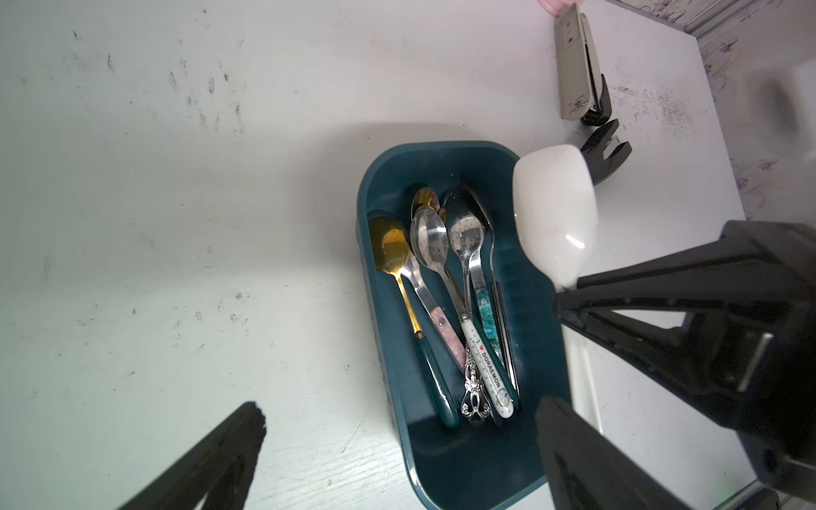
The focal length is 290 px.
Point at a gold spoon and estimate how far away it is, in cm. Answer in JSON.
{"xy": [389, 238], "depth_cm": 24.7}
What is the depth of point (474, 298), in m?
0.277
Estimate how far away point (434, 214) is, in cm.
25.3
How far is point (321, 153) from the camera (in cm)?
25.5
